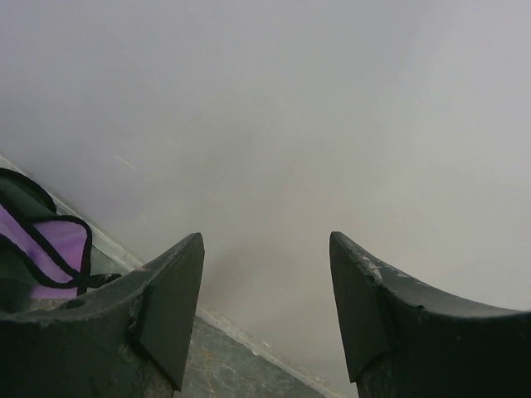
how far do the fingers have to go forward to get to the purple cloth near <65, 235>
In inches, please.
5.0 inches

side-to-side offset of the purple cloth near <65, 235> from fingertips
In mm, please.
Left: 238 millimetres

